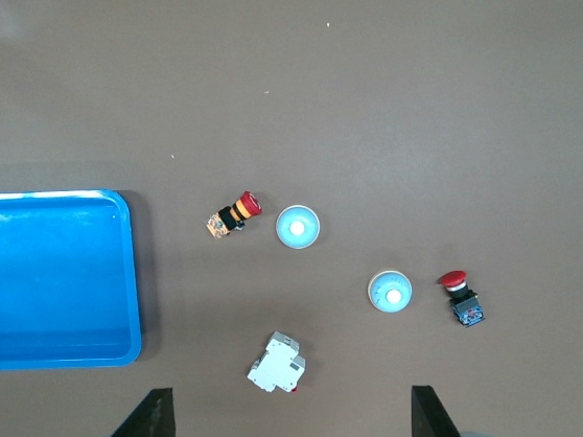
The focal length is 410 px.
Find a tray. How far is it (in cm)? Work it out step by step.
Pixel: (60, 293)
Edge pixels: (56, 192), (62, 367)
Size in pixels = √((62 − 56)² + (367 − 192)²) = 175 px
Real size ≈ 26.1 cm
Distance = focal length × real size / size in pixels = 410 × 26.1 / 175 = 61.1 cm
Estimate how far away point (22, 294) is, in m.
0.619
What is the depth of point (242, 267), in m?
0.613
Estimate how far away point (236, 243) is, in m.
0.609
